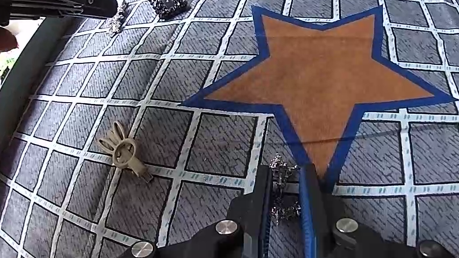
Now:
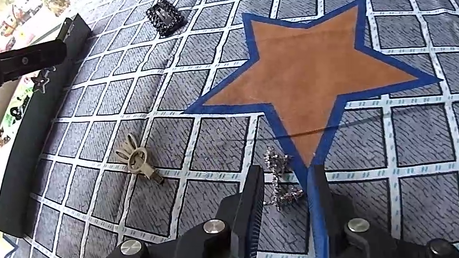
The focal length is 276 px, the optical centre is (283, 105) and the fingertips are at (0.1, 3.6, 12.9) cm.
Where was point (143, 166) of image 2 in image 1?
[131, 160]
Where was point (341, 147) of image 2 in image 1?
[357, 160]
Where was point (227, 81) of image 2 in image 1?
[232, 75]
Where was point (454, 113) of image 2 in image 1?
out of view
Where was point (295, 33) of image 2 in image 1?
[309, 34]
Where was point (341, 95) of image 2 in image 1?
[358, 104]
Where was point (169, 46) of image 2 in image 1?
[168, 31]
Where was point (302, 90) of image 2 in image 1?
[316, 95]
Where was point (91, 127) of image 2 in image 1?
[73, 109]
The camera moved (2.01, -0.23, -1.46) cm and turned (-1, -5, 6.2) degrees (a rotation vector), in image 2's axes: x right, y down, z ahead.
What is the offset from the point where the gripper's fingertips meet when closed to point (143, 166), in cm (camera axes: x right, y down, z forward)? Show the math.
Match in image 1: (131, 160)
Lens distortion: large, but it mostly cancels out here
With the camera's turn undone = (131, 160) rotated by (1, 5, -6.2) degrees = (168, 167)
Parallax in x = 168 - 143 = 25 px
Pixels from centre = 168 - 283 = -115 px
Depth = (focal length * move right - pixels from centre * move ahead) / parallax = (276 * 2.01 - (-115) * (-1.46)) / 25 = (554.76 - 167.9) / 25 = 386.86 / 25 = 15.5 cm
Right of the camera ≈ -8.9 cm
Down from the camera ≈ 3.9 cm
From the fingertips = (right, down, depth) - fingertips = (-8.9, 3.9, 15.5) - (0.1, 3.6, 12.9) = (-9.0, 0.3, 2.6) cm
Would closing now pinch that exact spot? no
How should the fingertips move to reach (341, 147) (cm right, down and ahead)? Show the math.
Match in image 1: (357, 160)
Lens distortion: small
With the camera's turn undone = (357, 160) rotated by (1, 5, -6.2) degrees = (389, 147)
Parallax in x = 389 - 341 = 48 px
Pixels from centre = 389 - 283 = 106 px
Depth = (focal length * move right - pixels from centre * move ahead) / parallax = (276 * 2.01 - 106 * (-1.46)) / 48 = (554.76 - (-154.76)) / 48 = 709.52 / 48 = 14.8 cm
Right of the camera = (x - centre x) * depth / focal length = (341 - 283) * 14.8 / 276 = 3.1 cm
Down from the camera = (y - centre y) * depth / focal length = (147 - 105) * 14.8 / 276 = 2.3 cm
From the fingertips = (right, down, depth) - fingertips = (3.1, 2.3, 14.8) - (0.1, 3.6, 12.9) = (3.0, -1.3, 1.9) cm
Would closing now pinch that exact spot? no
